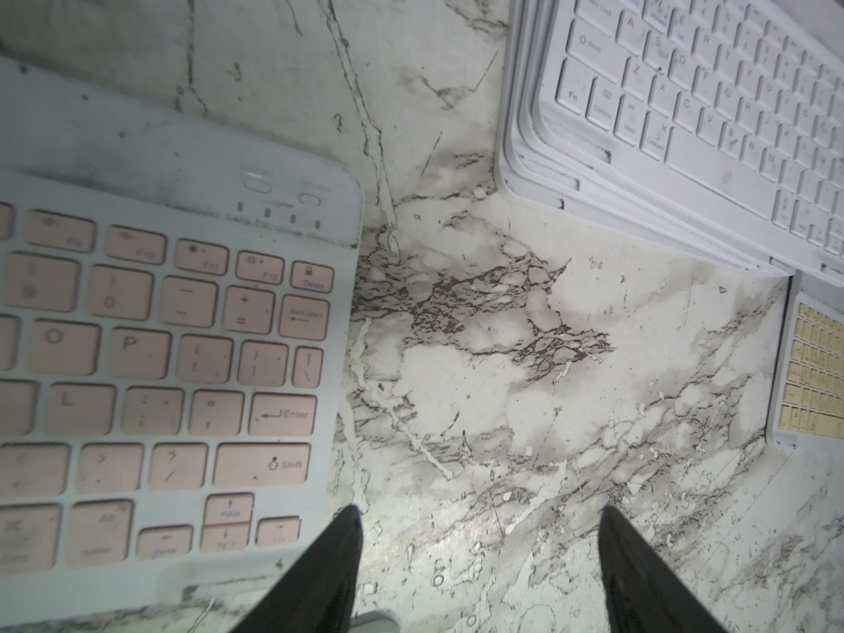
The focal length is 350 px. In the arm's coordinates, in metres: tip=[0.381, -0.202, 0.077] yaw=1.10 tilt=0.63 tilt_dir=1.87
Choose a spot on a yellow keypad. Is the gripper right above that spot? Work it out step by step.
Yellow keypad: at (840, 370)
Where the gripper would land: (400, 440)
Offset right in the picture: about 0.428 m
Offset up in the picture: about -0.007 m, ignoring height (the point only appears above the landing spot because of the viewpoint)
Picture right, in the arm's axes = (cos(yaw), sin(yaw)) = (cos(1.10), sin(1.10)) = (0.454, 0.891)
Picture up, in the arm's axes = (-sin(yaw), cos(yaw)) = (-0.891, 0.454)
Move = offset right * picture right + offset up * picture up = 0.428 * (0.454, 0.891) + (-0.007) * (-0.891, 0.454) = (0.201, 0.378) m
Goal = tip + move = (0.381, -0.202) + (0.201, 0.378) = (0.582, 0.176) m
Length of the move = sqrt(0.201^2 + 0.378^2) = 0.428 m
Lined up (within 0.02 m)? 0.428 >= 0.02, so no
